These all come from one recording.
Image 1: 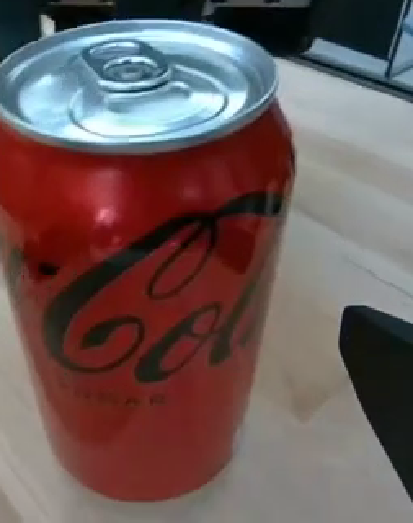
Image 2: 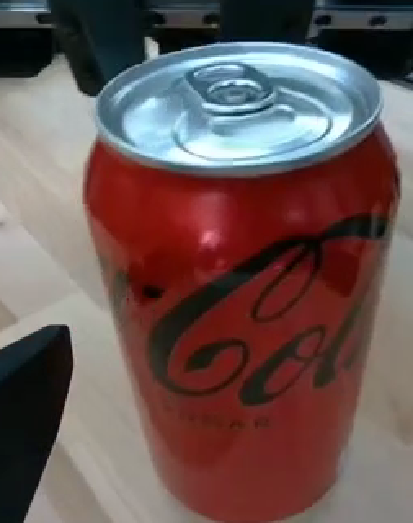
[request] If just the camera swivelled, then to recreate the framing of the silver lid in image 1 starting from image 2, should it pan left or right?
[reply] Right.
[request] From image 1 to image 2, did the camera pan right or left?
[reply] Left.
